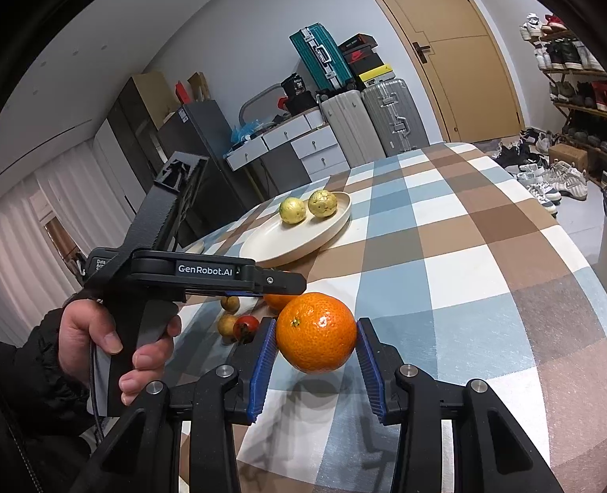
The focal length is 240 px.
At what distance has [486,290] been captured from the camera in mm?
144

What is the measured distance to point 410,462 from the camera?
0.113 ft

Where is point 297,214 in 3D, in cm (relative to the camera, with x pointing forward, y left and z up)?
(42.3, 1.0, 5.6)

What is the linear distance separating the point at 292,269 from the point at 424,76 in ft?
7.596

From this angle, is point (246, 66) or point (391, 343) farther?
point (246, 66)

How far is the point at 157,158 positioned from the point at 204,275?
9.736ft

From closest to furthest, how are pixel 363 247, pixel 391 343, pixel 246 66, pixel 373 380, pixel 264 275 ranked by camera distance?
1. pixel 373 380
2. pixel 391 343
3. pixel 264 275
4. pixel 363 247
5. pixel 246 66

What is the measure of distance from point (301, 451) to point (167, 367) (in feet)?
0.760

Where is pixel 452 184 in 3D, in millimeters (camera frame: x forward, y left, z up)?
(309, -223, 99)

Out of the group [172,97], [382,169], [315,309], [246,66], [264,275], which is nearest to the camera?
[315,309]

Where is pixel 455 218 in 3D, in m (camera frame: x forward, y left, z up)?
(0.237, -0.173, 0.035)

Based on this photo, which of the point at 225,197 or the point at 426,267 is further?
the point at 225,197

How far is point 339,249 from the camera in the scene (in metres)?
0.302

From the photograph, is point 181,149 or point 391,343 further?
point 181,149

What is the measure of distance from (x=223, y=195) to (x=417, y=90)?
6.963 ft

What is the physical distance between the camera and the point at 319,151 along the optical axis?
183.1 cm

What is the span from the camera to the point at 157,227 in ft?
0.484

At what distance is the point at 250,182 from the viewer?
240.4 centimetres

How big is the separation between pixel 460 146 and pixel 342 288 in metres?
0.464

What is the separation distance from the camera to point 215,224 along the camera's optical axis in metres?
2.594

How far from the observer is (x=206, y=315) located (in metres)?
0.321

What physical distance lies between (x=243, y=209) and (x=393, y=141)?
1497 mm

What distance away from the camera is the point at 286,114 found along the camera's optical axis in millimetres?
1992
